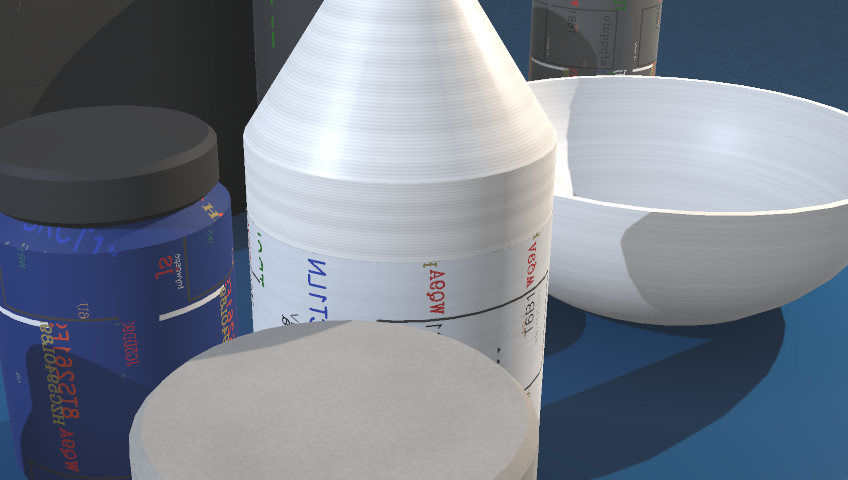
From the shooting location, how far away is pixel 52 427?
0.941ft

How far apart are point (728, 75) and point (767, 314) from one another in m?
3.02

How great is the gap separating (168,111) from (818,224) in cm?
20.6

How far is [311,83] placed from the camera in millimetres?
216

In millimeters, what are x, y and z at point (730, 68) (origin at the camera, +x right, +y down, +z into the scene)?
(959, -537, 3367)

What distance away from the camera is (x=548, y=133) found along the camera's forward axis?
0.23 metres

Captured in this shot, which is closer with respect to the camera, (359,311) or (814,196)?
(359,311)

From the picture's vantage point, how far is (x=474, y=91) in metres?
0.21

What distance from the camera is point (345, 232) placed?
8.34 inches

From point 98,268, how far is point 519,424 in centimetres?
13.9

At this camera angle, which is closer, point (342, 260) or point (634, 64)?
point (342, 260)

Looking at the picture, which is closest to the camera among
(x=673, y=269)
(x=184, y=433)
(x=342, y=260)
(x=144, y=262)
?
(x=184, y=433)

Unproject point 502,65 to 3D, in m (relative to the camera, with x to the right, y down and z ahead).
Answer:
(0.016, -0.036, 0.222)

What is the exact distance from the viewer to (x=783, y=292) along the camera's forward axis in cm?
36.6

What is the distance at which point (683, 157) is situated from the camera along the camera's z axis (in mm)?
493

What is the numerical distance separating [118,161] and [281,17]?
0.17 meters

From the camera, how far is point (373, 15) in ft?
0.70
